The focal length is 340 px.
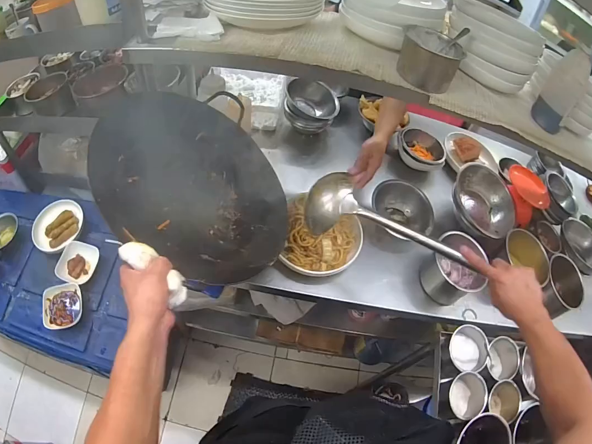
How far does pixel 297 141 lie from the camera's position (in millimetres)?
1071

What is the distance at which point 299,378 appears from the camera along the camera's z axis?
56.54 inches

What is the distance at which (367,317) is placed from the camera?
1063mm

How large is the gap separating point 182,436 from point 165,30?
1503 millimetres

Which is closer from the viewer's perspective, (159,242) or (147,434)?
(147,434)

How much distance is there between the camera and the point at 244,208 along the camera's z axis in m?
0.758

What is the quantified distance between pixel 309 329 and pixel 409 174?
59.3 cm

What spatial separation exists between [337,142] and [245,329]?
0.826m

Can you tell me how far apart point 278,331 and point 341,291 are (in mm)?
398

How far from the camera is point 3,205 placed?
3.788 ft

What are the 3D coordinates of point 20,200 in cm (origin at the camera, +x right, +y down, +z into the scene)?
(-126.9, -12.5, 119.5)

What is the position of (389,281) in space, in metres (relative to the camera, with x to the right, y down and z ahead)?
(0.231, 0.142, 0.806)

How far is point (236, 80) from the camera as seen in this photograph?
3.918 feet

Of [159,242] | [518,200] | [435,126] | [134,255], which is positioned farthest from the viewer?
[435,126]

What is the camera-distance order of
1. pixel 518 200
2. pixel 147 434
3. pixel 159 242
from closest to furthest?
pixel 147 434, pixel 159 242, pixel 518 200

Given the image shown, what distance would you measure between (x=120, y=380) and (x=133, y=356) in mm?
36

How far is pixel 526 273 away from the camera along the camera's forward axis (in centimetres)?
46.6

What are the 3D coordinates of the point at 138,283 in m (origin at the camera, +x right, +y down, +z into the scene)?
(-0.199, 0.078, 0.393)

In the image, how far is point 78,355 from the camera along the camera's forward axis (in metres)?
0.907

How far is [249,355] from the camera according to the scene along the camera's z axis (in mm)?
1471

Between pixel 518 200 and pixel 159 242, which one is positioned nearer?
pixel 159 242

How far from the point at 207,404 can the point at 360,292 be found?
3.168 ft

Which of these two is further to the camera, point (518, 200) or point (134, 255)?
point (518, 200)
